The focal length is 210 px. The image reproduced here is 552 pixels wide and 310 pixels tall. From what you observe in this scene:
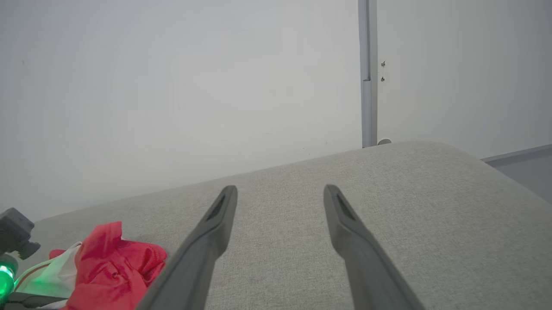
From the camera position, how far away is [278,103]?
1.830ft

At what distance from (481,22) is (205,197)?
0.827 metres

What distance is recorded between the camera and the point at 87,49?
1.538 feet

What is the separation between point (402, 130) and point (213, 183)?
599 millimetres

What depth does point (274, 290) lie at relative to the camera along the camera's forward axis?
8.45 inches

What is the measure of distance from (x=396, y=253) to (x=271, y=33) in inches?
19.66

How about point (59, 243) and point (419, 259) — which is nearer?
point (419, 259)

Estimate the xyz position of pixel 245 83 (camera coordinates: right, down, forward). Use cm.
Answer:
(-7.8, -21.8, 53.0)

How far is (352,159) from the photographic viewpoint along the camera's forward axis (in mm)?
411

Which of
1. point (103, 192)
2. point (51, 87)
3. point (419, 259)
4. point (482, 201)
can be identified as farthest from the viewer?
point (103, 192)

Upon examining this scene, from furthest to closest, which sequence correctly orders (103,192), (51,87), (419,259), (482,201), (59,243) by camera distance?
(103,192) → (51,87) → (59,243) → (482,201) → (419,259)

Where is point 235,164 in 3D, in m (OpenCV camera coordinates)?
(-0.123, -0.021, 0.627)

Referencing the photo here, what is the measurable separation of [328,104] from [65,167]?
0.764 meters

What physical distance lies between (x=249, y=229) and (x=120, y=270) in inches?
5.85

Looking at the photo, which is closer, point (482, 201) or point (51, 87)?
point (482, 201)

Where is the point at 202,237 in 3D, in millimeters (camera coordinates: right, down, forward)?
(-27, 24, 76)

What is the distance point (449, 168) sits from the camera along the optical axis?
335 millimetres

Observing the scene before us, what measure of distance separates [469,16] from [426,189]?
1.876ft

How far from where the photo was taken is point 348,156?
42.8cm

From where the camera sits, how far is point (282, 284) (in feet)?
0.716

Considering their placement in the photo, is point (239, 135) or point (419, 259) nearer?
point (419, 259)

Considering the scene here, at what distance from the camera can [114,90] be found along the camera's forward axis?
0.512m

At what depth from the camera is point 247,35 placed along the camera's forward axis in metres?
0.483
